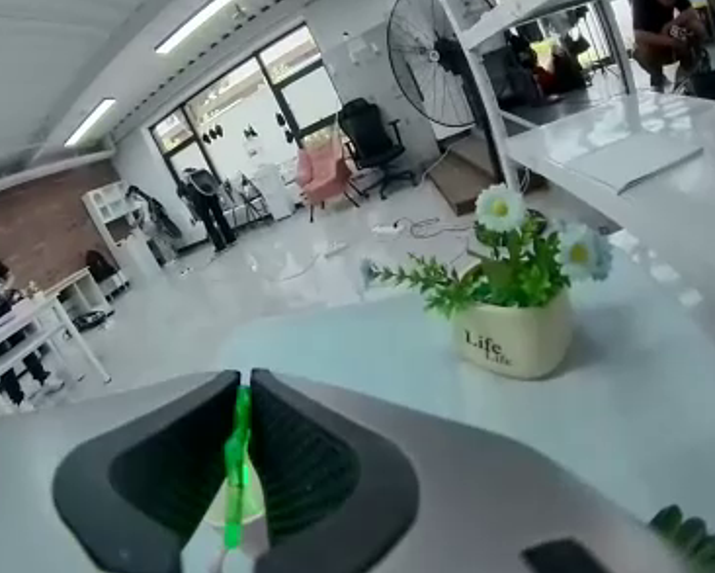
Q: Camera distance of the cream pot at (510, 325)?
A: The depth at the cream pot at (510, 325) is 27cm.
Q: How far off is point (186, 300) from whoever took this picture?
A: Point (186, 300) sits 269cm from the camera.
Q: Which one's further back, point (405, 233) or point (116, 253)?
A: Comparing how far point (405, 233) and point (116, 253) are from the camera, the farther is point (116, 253).
Q: Point (227, 130) to point (116, 253), how far?
A: Measured point to point, point (227, 130) and point (116, 253) are 277cm apart.
Q: What's the z-distance of point (336, 231) from the camera?
A: The estimated depth of point (336, 231) from the camera is 285cm.
Q: i need the depth for point (227, 130)
A: The depth at point (227, 130) is 356cm.
